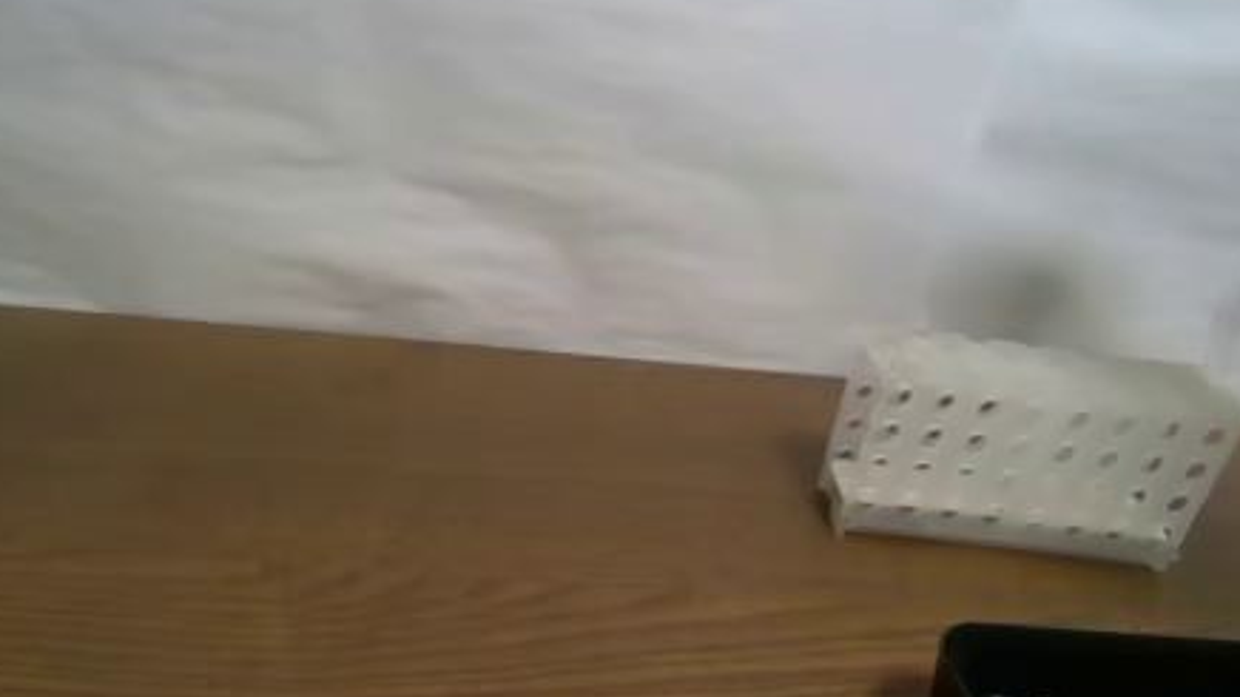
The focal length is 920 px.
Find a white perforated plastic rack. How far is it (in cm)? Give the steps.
Location: (1016, 445)
Edges: (834, 427), (1218, 469)
Size in pixels = √((1218 - 834)² + (469 - 427)²) = 386 px
Actual size ≈ 19.0 cm
Depth = focal length · actual size / size in pixels = 920 · 19.0 / 386 = 45.3 cm
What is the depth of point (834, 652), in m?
0.391
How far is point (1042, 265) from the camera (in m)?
0.616
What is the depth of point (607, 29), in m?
0.540
